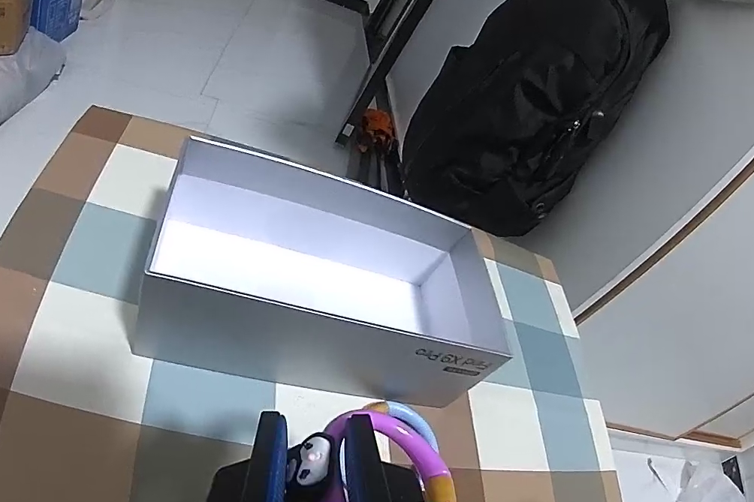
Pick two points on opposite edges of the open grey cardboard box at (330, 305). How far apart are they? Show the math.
Actual size ~ 11.5 cm
Opposite edges: (313, 388), (357, 183)
Size in pixels = sqrt((357 - 313)**2 + (388 - 183)**2) = 210 px
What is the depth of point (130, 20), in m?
1.187
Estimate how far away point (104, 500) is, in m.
0.166
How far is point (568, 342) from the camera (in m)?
0.354
